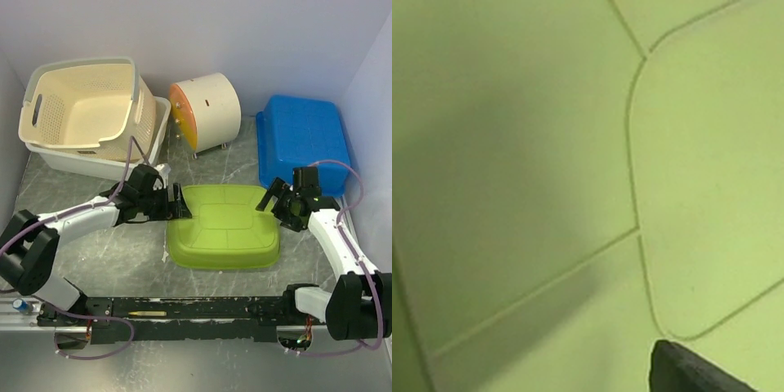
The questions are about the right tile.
How far is the spot at pixel (733, 292) from me, looking through this camera? (in cm)
That's 19.2 cm.

How far is the spot at pixel (571, 295) from me, looking through this camera? (in cm)
That's 14.8 cm.

How far is the spot at pixel (465, 155) from me, looking through this camera? (in cm)
That's 12.3 cm.

